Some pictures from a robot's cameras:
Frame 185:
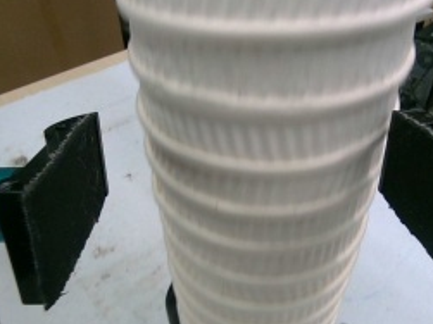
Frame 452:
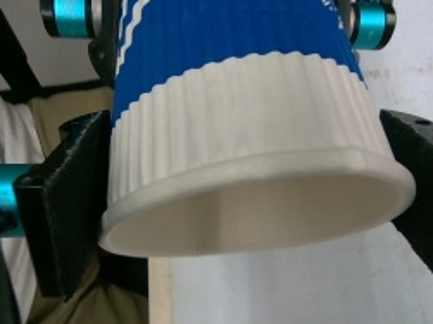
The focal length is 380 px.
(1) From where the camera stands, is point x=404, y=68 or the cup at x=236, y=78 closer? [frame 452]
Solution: cup at x=236, y=78
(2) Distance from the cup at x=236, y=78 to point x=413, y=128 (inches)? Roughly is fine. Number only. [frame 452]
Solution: 2
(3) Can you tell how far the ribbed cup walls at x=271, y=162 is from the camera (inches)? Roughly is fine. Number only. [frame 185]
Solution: 3
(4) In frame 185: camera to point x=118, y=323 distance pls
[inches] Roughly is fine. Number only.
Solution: 13
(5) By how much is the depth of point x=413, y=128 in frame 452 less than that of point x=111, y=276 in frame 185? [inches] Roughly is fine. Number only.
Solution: 10
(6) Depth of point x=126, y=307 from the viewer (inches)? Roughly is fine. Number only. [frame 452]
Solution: 14
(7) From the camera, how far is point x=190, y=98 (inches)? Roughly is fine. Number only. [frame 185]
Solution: 3
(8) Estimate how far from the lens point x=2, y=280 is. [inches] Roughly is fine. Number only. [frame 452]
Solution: 2
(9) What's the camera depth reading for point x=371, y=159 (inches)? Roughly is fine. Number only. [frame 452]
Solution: 3
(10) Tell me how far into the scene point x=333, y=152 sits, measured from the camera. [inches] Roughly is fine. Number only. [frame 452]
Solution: 3
